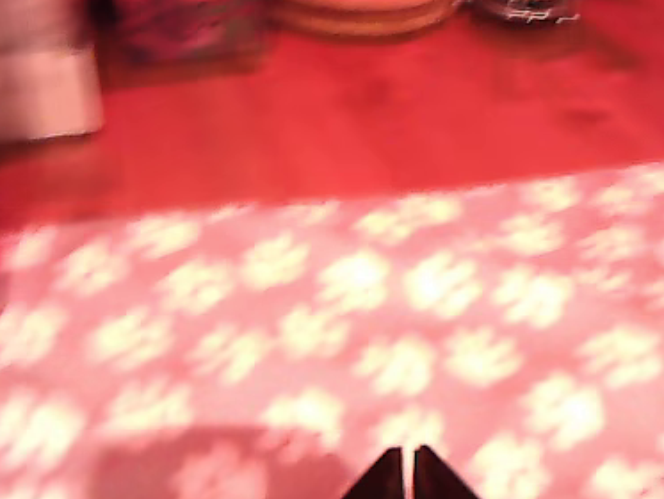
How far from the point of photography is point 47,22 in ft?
1.428

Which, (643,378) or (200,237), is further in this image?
(200,237)

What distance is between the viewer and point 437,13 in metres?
0.598

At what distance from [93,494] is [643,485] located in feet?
0.689

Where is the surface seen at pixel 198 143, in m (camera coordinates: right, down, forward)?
(-0.076, -0.061, 0.470)

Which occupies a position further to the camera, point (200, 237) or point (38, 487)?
point (200, 237)

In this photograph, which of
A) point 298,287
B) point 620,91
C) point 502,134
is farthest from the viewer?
point 620,91

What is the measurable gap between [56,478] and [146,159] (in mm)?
206

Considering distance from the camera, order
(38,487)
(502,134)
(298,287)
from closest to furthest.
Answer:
(38,487), (298,287), (502,134)

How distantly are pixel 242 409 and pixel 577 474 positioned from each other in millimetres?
137

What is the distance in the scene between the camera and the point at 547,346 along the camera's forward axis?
1.192ft

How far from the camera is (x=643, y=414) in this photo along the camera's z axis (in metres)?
0.336

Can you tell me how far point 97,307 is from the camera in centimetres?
36.5

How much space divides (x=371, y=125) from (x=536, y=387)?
0.217m

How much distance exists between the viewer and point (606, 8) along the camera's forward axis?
2.177 feet

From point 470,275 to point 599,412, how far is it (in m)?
0.095

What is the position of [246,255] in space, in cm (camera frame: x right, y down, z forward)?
(-4.2, 0.3, 39.8)

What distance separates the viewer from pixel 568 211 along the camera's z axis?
0.443 meters

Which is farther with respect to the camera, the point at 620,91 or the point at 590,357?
the point at 620,91

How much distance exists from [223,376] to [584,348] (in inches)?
6.48

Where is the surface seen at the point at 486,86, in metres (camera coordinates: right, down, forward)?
(0.105, -0.111, 0.549)

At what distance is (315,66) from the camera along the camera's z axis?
0.551 metres

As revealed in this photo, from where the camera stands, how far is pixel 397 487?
11.0 centimetres
